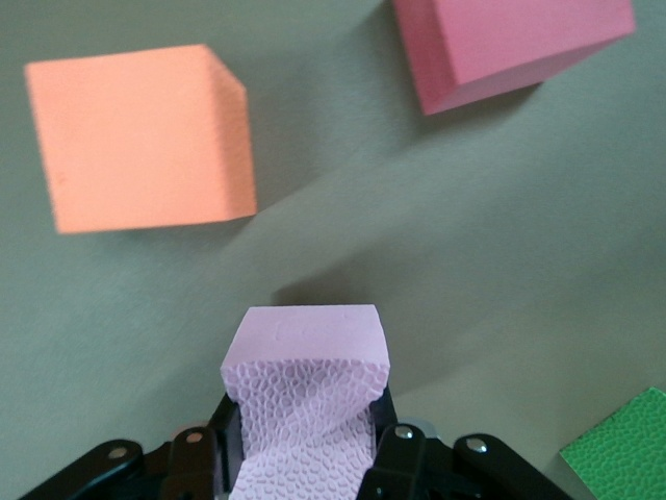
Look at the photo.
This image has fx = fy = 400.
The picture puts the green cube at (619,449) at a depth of 19.3 centimeters.
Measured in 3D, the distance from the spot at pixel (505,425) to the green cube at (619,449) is 5.1 centimeters.
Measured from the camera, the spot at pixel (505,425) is 21.3 centimeters away.
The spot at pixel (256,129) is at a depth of 19.4 centimeters.
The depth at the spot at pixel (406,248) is 20.1 centimeters.
